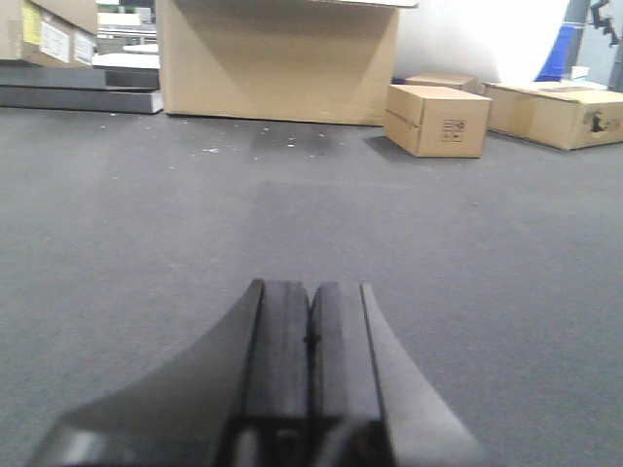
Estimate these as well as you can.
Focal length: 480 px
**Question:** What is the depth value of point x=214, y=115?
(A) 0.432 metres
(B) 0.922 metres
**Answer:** (B)

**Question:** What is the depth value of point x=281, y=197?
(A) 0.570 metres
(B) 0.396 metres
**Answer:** (A)

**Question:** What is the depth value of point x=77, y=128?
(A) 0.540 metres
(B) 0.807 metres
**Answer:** (B)

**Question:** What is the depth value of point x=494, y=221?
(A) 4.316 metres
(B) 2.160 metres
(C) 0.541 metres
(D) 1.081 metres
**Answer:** (C)

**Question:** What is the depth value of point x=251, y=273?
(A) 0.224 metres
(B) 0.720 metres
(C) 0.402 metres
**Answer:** (C)

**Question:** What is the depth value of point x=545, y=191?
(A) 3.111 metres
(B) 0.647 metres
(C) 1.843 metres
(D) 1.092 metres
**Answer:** (B)

